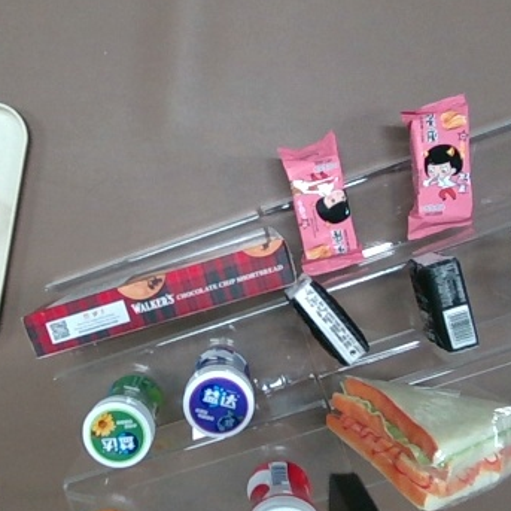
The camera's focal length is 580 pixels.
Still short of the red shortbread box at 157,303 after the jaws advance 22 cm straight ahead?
Yes.
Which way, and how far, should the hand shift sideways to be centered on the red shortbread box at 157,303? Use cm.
I need to move sideways to line up with the red shortbread box at 157,303, and the move is 3.0 cm to the left.
